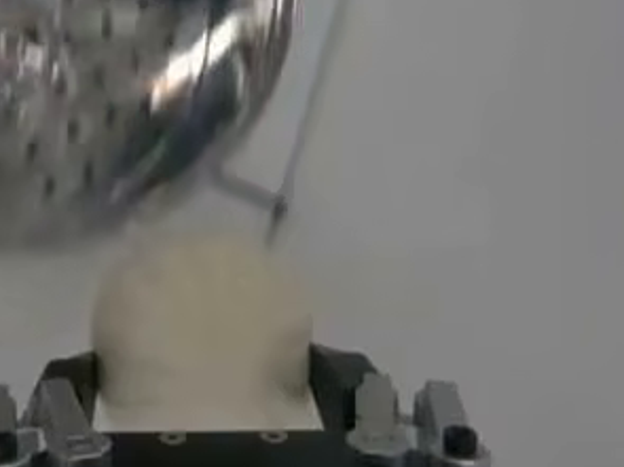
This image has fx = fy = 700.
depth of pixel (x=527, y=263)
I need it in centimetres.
60.3

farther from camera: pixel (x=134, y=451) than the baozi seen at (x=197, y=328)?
No.

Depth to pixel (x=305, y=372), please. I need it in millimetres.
239

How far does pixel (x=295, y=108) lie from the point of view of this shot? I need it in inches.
24.3

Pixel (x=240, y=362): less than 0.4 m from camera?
Yes.

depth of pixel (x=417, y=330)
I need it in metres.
0.564

